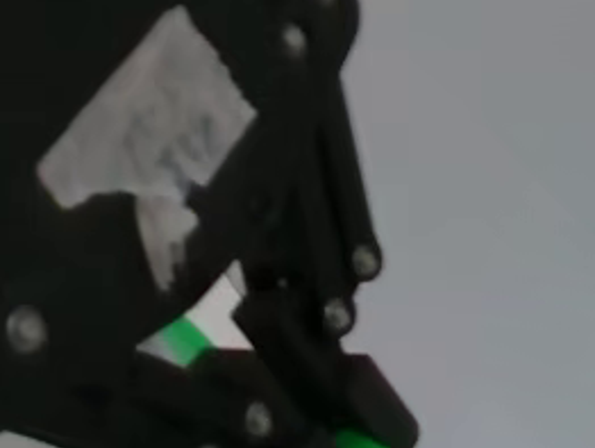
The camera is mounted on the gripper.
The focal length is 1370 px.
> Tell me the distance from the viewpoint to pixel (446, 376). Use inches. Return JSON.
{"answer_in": 20.0}
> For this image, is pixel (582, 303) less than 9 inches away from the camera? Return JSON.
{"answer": false}
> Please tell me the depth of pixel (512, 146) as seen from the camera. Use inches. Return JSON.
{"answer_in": 19.6}
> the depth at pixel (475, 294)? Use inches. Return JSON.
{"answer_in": 19.7}
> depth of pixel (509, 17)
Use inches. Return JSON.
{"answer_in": 19.9}
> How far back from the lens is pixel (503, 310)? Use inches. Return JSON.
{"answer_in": 19.4}
